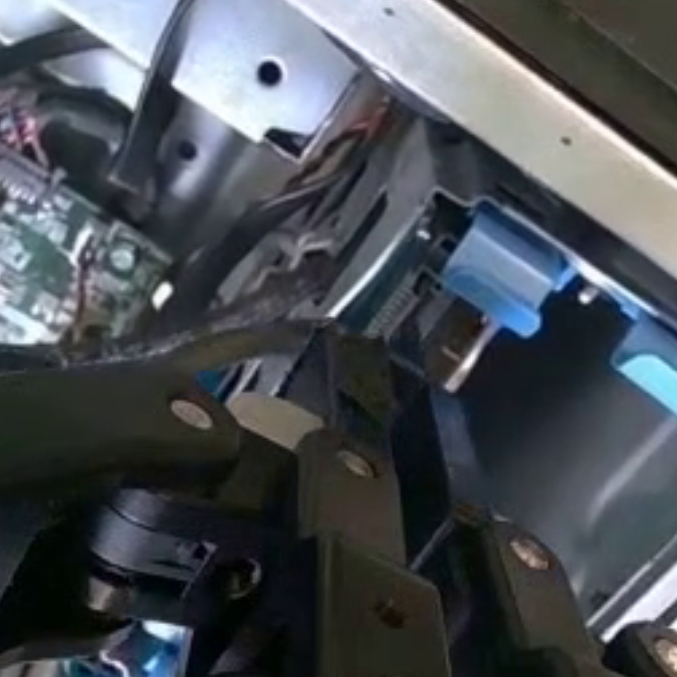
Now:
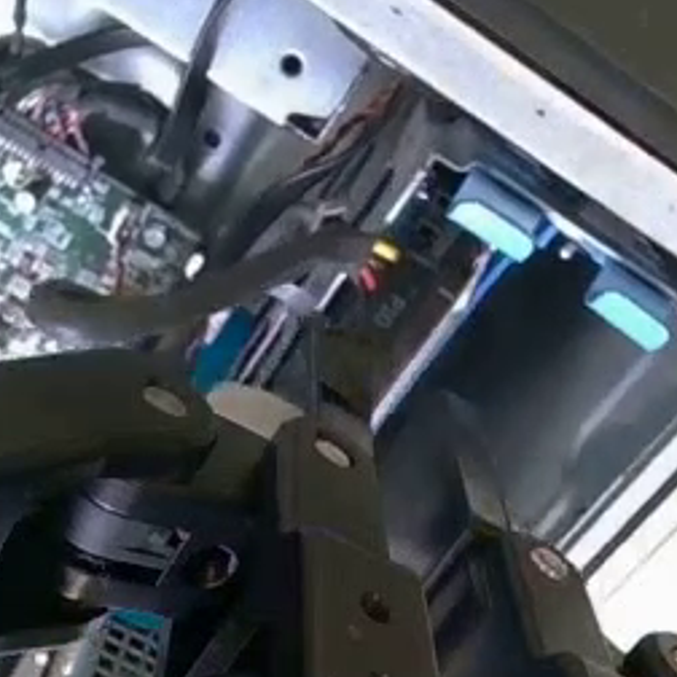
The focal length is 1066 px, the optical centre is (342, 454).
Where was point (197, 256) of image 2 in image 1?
[165, 285]
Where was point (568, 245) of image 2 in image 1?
[589, 290]
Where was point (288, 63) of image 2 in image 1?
[266, 71]
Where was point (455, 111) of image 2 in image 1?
[459, 134]
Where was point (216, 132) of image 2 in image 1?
[191, 144]
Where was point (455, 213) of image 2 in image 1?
[461, 256]
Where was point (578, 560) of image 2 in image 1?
hidden
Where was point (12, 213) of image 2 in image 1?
out of view
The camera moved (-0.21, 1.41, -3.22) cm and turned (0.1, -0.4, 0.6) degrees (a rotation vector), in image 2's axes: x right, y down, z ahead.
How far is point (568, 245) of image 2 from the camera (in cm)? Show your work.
Match in image 1: (589, 290)
Lens distortion: small
With the camera's turn undone = (589, 290) rotated by (-0.1, 0.4, -0.6) degrees = (595, 289)
Shift in y = 289 − 245 = 44 px
Pixels from centre = 289 − 454 = -165 px
Depth = (focal length × move down − pixels from centre × move ahead) ÷ shift = (1066 × 1.41 − (-165) × (-3.22)) ÷ 44 = (1503.06 − 531.3) ÷ 44 = 971.76 ÷ 44 = 22.1 cm
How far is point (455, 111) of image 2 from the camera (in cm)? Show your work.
Match in image 1: (459, 134)
Lens distortion: small
With the camera's turn undone = (459, 134) rotated by (-0.1, 0.4, -0.6) degrees = (463, 135)
Shift in y = 135 − 111 = 24 px
Pixels from centre = 135 − 454 = -319 px
Depth = (focal length × move down − pixels from centre × move ahead) ÷ shift = (1066 × 1.41 − (-319) × (-3.22)) ÷ 24 = (1503.06 − 1027.18) ÷ 24 = 475.88 ÷ 24 = 19.8 cm
